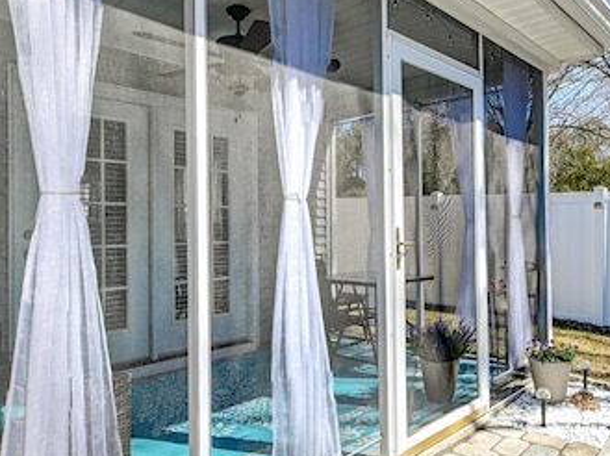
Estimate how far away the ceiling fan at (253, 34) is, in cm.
228.1
